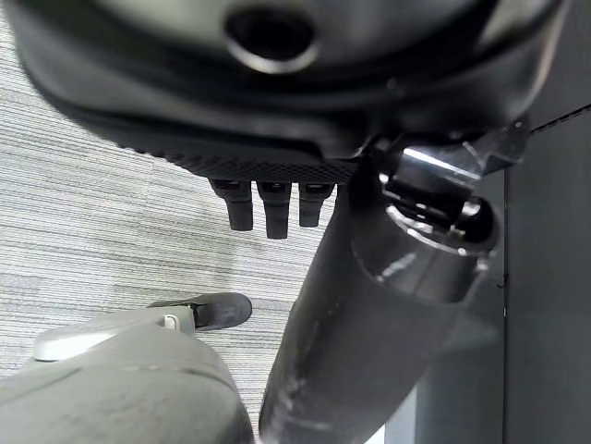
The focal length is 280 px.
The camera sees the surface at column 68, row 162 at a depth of 51.8cm.
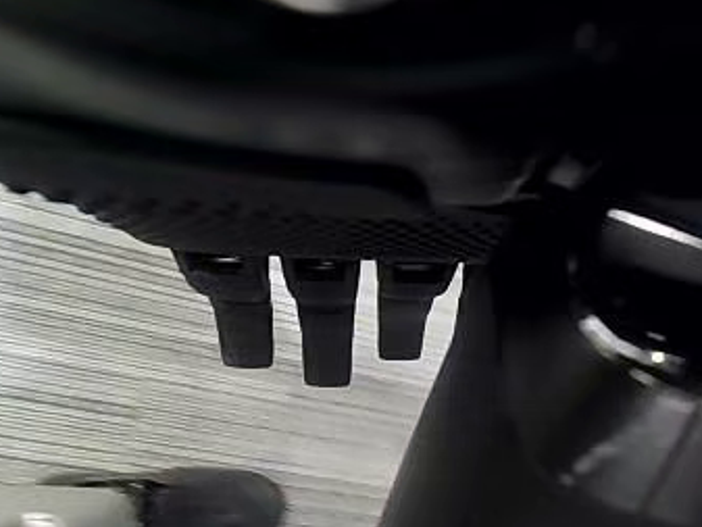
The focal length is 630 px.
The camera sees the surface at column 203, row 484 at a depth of 50.7cm.
